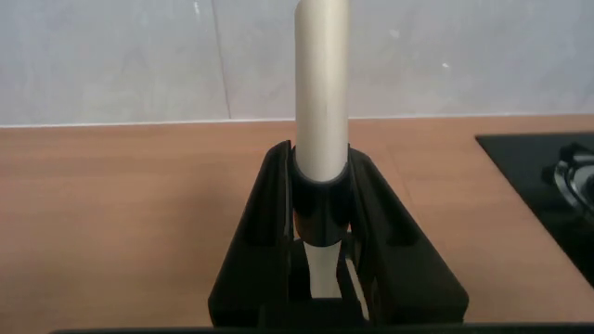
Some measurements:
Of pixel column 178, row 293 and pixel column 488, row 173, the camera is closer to pixel column 178, row 293.
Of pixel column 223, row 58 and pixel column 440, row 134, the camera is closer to pixel column 223, row 58.
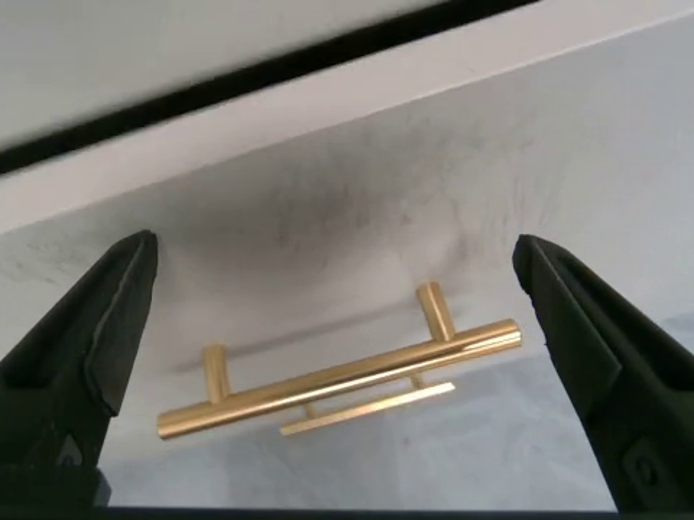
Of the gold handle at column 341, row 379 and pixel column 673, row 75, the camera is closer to pixel column 673, row 75.
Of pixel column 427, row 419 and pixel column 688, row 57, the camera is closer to pixel column 688, row 57.
